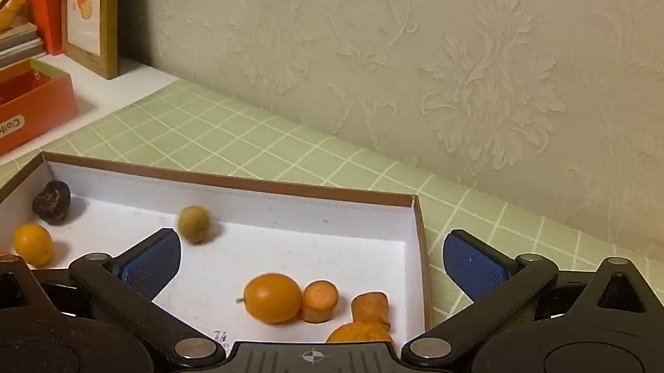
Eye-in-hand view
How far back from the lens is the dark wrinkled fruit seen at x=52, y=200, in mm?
The dark wrinkled fruit seen at x=52, y=200 sits about 285 mm away.

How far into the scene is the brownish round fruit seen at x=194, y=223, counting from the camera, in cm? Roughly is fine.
Close to 28 cm.

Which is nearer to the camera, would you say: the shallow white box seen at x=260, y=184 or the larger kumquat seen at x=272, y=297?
The larger kumquat is in front.

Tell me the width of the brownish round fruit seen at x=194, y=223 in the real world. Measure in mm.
Around 24 mm across.

